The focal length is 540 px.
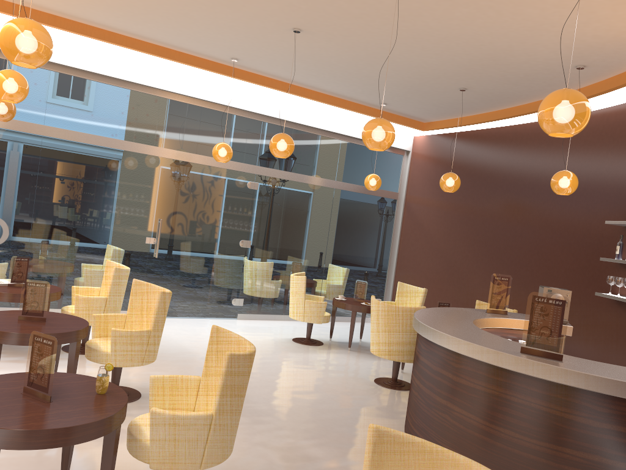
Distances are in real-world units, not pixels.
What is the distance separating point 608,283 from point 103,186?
687 cm

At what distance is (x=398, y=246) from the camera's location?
430 inches

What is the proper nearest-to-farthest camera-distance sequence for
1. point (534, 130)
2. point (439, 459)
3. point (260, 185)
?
point (439, 459) < point (534, 130) < point (260, 185)

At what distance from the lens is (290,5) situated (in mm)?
5663

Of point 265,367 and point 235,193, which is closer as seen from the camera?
point 265,367

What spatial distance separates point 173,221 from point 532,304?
243 inches

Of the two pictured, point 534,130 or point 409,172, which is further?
point 409,172

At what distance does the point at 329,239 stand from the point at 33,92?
5.34 meters

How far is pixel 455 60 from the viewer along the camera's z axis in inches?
262

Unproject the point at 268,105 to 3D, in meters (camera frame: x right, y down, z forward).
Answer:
(-0.75, -2.18, 9.14)

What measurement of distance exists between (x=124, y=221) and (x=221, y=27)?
3266mm

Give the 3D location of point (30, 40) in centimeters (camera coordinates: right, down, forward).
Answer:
(-168, -115, 322)

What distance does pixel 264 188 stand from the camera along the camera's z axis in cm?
933

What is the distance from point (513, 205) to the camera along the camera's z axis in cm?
859

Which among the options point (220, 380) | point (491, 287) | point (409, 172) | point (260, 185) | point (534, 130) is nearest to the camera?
point (220, 380)

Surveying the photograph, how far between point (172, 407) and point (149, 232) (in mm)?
5251

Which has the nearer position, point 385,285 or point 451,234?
point 451,234

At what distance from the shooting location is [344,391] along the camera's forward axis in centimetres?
596

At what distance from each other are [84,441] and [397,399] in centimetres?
397

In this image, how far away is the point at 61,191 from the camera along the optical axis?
25.1ft

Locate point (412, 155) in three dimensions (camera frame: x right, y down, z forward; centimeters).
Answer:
(199, -159, 1087)

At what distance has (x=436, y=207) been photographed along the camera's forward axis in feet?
33.3

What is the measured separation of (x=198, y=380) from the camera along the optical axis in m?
3.54
